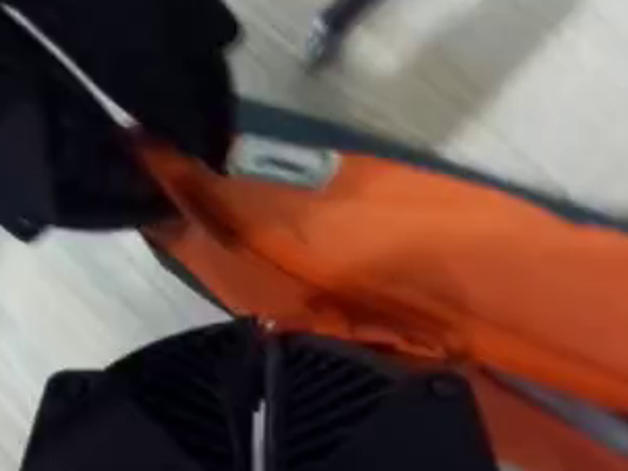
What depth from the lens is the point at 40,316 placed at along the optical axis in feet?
1.110

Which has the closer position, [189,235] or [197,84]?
[197,84]

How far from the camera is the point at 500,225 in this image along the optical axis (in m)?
0.246

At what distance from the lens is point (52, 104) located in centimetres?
19.9

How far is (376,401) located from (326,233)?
8.5 centimetres

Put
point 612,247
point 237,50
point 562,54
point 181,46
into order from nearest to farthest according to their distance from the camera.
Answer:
point 181,46, point 612,247, point 562,54, point 237,50

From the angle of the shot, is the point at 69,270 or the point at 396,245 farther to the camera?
the point at 69,270

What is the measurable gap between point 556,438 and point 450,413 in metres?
0.123

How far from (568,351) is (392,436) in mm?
96

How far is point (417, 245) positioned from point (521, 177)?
86 millimetres

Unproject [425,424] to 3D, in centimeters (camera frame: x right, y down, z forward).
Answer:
(2.0, 3.5, 14.1)

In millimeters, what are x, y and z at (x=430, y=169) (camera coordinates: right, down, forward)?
(45, -26, 303)

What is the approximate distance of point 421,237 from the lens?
233mm

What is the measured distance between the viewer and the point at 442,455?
13.3cm

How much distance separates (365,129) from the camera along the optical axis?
0.309 m

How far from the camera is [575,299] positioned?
0.227 meters

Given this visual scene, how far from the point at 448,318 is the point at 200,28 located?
0.340 feet

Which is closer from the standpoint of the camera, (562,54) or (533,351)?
(533,351)

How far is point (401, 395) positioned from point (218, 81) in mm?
113

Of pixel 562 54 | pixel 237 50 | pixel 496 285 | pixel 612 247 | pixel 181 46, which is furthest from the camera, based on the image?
pixel 237 50

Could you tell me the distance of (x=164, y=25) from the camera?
19.8 centimetres

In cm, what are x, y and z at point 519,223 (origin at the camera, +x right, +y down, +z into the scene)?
(6.5, -0.4, 24.9)

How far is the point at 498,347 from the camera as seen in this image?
0.696 ft
